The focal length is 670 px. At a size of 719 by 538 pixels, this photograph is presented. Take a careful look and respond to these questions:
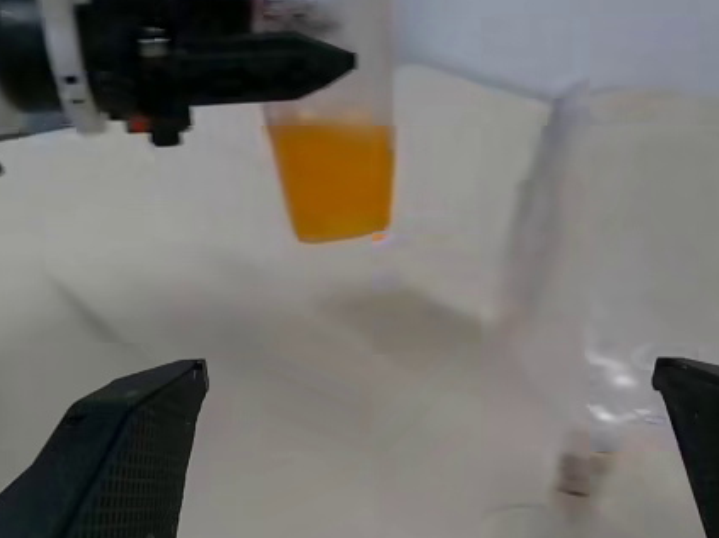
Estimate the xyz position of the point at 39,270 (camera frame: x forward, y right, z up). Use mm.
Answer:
(428, -204, -1)

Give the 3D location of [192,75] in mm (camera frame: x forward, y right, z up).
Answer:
(278, -67, 78)

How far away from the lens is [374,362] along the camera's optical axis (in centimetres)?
35.1

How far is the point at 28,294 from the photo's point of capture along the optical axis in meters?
0.403

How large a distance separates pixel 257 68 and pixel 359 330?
157 millimetres

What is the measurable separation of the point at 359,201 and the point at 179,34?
116 millimetres

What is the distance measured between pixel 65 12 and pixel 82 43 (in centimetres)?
1.2

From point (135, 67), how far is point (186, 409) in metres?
0.220

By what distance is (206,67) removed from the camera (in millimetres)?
276

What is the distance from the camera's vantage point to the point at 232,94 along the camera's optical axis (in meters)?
0.286

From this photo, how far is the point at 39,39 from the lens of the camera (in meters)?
0.274

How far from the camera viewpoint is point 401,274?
428mm

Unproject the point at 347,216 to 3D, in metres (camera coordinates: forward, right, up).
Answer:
(0.353, -0.006, 0.027)

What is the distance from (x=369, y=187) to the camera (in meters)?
0.342

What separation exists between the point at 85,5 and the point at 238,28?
6.0cm

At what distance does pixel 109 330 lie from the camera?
1.219ft

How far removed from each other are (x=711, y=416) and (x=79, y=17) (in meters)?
0.268

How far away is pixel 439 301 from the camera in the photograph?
402 mm
